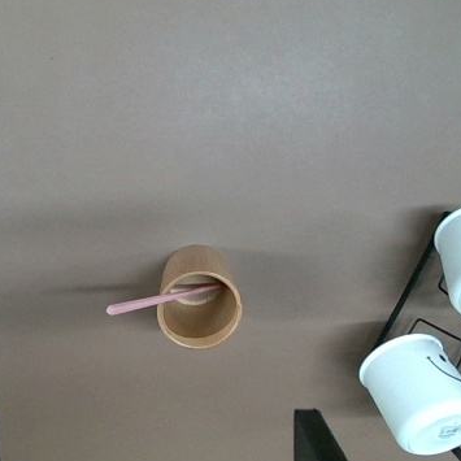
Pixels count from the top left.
### how much distance between gripper fingers and the pale-pink chopstick seen at (152, 300)
[cm] Use a full sentence.
The separation between the fingertips and the pale-pink chopstick seen at (152, 300) measures 32.1 centimetres.

